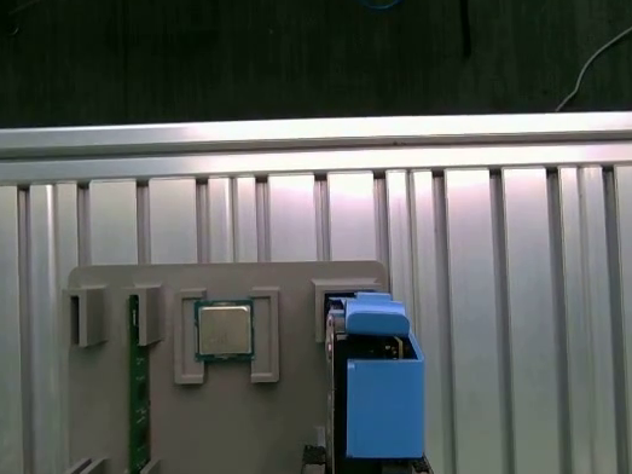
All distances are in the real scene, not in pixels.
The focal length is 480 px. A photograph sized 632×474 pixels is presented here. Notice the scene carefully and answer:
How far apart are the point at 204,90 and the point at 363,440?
44.95 inches

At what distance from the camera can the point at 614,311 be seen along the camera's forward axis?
12.38 inches

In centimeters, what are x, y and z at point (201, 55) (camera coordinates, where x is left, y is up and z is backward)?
(27.0, 42.8, -115.7)

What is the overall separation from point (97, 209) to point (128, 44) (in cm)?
99.2

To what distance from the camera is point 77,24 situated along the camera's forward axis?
1.166 meters

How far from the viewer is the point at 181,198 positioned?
1.053ft

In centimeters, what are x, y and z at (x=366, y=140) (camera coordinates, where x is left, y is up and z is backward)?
(-3.4, 6.4, -32.4)

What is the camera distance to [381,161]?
1.058 ft

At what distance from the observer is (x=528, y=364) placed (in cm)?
31.2

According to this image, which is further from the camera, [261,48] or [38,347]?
[261,48]

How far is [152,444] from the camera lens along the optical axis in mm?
302

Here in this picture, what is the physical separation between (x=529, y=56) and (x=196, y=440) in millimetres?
1197

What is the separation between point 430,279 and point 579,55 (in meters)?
1.132

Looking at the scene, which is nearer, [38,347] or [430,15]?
[38,347]

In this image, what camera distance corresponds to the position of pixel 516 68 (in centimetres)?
116.1

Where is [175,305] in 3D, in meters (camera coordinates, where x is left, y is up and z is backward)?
(0.088, -0.043, -0.300)

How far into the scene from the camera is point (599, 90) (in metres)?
1.160

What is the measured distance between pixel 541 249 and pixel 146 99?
3.443 feet

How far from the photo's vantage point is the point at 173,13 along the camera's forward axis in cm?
116.6

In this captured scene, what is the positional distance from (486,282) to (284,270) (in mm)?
135

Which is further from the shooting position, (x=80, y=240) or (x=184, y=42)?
(x=184, y=42)
